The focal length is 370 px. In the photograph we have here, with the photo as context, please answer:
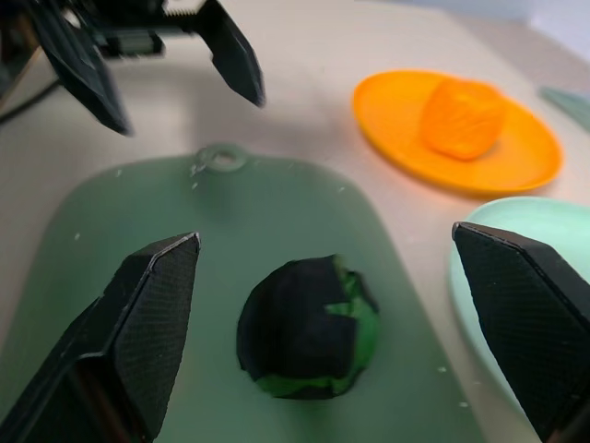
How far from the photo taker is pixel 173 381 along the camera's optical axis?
0.08 metres

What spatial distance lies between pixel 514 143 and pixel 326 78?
200mm

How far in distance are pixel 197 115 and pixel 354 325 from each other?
0.24m

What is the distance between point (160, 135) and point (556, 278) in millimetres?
279

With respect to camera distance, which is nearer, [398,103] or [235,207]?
[235,207]

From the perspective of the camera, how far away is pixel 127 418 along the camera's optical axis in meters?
0.06

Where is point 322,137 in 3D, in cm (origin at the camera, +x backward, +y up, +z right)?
(-32.0, 7.3, 2.7)

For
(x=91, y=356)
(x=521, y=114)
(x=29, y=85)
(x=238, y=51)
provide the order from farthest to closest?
(x=521, y=114) → (x=29, y=85) → (x=238, y=51) → (x=91, y=356)

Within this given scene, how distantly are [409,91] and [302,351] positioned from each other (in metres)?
0.34

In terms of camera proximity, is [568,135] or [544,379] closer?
[544,379]

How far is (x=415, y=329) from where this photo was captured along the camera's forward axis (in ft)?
0.66

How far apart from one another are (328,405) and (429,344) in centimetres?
6.7

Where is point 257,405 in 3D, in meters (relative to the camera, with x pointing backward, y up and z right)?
(-0.163, -0.083, -0.015)

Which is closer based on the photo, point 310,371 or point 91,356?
point 91,356

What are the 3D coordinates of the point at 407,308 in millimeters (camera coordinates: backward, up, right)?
(-211, -51, 67)

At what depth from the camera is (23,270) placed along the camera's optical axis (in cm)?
19.1

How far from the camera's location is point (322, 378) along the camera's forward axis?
145 millimetres

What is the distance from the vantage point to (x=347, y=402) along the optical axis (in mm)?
169

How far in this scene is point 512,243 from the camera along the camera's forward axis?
78 millimetres

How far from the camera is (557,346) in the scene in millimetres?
64

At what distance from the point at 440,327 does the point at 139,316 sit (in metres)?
0.18

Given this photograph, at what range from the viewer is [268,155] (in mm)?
290

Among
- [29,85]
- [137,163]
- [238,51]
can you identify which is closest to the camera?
[238,51]
